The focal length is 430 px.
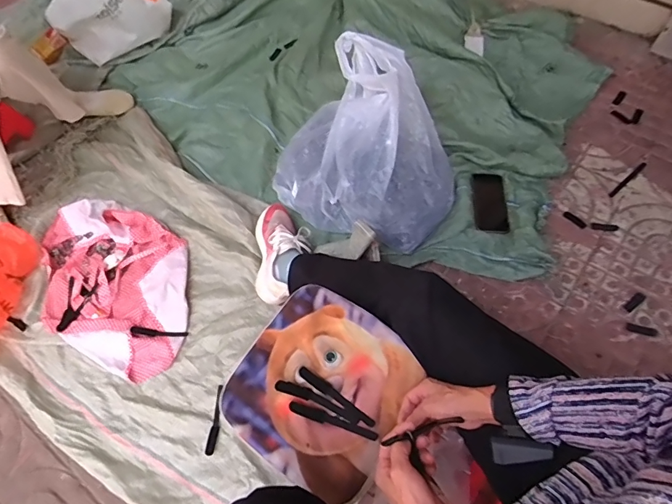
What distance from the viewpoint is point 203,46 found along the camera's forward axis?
140.0 centimetres

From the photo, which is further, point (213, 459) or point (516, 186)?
point (516, 186)

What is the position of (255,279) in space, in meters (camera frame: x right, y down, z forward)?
(-0.190, 0.065, 1.007)

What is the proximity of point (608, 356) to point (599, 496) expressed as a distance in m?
0.615

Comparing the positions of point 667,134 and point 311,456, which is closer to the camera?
point 311,456

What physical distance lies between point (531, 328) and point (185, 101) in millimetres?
1155

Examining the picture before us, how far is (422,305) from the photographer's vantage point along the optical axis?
64.5 centimetres

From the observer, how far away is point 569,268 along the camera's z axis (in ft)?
3.312

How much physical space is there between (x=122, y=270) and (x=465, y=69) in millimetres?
1064

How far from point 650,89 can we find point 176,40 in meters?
1.505

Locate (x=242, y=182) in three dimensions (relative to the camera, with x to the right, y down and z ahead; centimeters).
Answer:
(-25.1, -18.7, 114.8)

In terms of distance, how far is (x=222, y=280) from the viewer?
1.023m

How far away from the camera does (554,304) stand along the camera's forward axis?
963mm

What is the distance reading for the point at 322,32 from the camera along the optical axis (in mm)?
1371

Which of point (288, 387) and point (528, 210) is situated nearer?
point (288, 387)

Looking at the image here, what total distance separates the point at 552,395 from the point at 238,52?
133.0 centimetres

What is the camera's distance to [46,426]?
90.4cm

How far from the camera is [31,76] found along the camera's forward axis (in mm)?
986

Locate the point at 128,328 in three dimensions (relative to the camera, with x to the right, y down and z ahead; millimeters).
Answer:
(-475, 174, 977)

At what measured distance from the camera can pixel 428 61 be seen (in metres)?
1.234

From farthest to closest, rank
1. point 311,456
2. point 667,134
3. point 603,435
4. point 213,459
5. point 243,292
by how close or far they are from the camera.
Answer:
point 667,134 → point 243,292 → point 213,459 → point 311,456 → point 603,435

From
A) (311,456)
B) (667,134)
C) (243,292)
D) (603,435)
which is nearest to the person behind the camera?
(603,435)

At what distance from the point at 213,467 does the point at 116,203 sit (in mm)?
710
